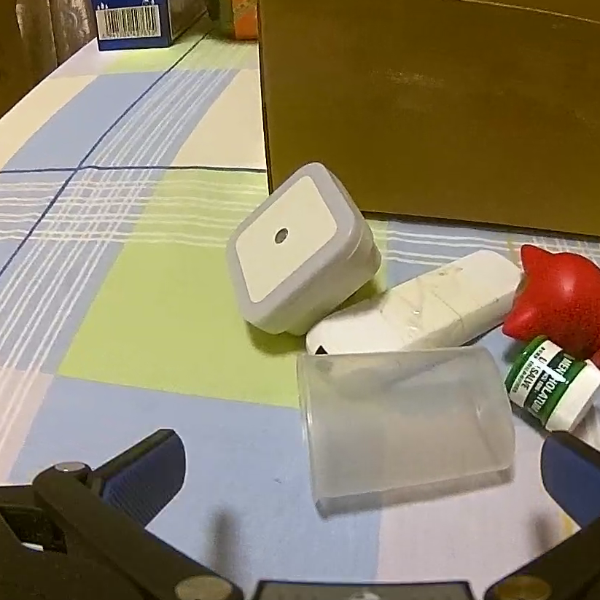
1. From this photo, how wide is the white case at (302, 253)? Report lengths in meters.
About 0.065 meters.
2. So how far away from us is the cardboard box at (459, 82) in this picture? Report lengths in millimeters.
About 239 millimeters.
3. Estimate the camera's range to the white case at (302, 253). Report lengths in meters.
About 0.217 meters.
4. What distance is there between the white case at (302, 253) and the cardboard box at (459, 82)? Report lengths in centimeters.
About 11.1 centimeters.
